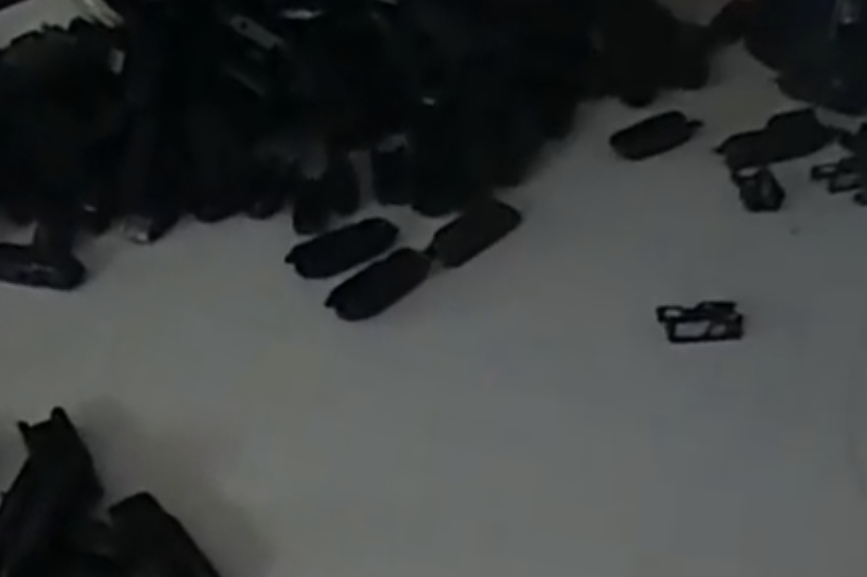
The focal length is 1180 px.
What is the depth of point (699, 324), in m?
0.584
